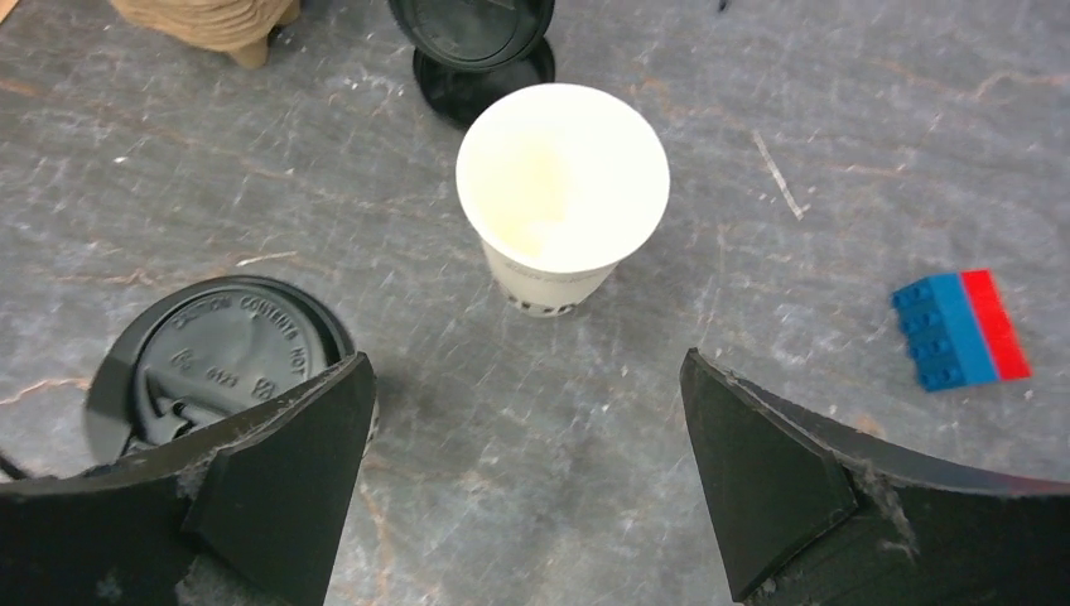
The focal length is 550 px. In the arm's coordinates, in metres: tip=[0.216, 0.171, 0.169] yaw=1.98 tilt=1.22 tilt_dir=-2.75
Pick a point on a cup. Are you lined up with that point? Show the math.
Cup: pixel (563, 163)
Going straight down, the gripper lands at: (515, 431)
Error right in the image ≈ 0.017 m
Error up in the image ≈ 0.098 m
Image right, in the arm's axes = (cos(yaw), sin(yaw)) = (cos(1.98), sin(1.98)) = (-0.398, 0.917)
Image up, in the arm's axes = (-sin(yaw), cos(yaw)) = (-0.917, -0.398)
Move = error right × image right + error up × image up = 0.017 × (-0.398, 0.917) + 0.098 × (-0.917, -0.398) = (-0.097, -0.023) m
New position = tip + move = (0.216, 0.171) + (-0.097, -0.023) = (0.119, 0.148) m
Distance to move = √((-0.097)² + (-0.023)²) = 0.100 m
Lined up (within 0.02 m)? 0.100 ≥ 0.02, so no
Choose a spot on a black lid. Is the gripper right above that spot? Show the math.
Black lid: pixel (239, 337)
Going straight down, the gripper lands at: (515, 431)
Error right in the image ≈ -0.100 m
Error up in the image ≈ 0.020 m
Image right, in the arm's axes = (cos(yaw), sin(yaw)) = (cos(1.98), sin(1.98)) = (-0.398, 0.917)
Image up, in the arm's axes = (-sin(yaw), cos(yaw)) = (-0.917, -0.398)
Move = error right × image right + error up × image up = -0.100 × (-0.398, 0.917) + 0.020 × (-0.917, -0.398) = (0.021, -0.100) m
New position = tip + move = (0.216, 0.171) + (0.021, -0.100) = (0.237, 0.071) m
Distance to move = √(0.021² + (-0.100)²) = 0.102 m
Lined up (within 0.02 m)? 0.102 ≥ 0.02, so no
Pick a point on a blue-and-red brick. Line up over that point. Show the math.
Blue-and-red brick: pixel (964, 350)
Going straight down, the gripper lands at: (515, 431)
Error right in the image ≈ 0.246 m
Error up in the image ≈ 0.040 m
Image right, in the arm's axes = (cos(yaw), sin(yaw)) = (cos(1.98), sin(1.98)) = (-0.398, 0.917)
Image up, in the arm's axes = (-sin(yaw), cos(yaw)) = (-0.917, -0.398)
Move = error right × image right + error up × image up = 0.246 × (-0.398, 0.917) + 0.040 × (-0.917, -0.398) = (-0.135, 0.210) m
New position = tip + move = (0.216, 0.171) + (-0.135, 0.210) = (0.081, 0.381) m
Distance to move = √((-0.135)² + 0.210²) = 0.250 m
Lined up before moving (within 0.02 m)? 0.250 ≥ 0.02, so no
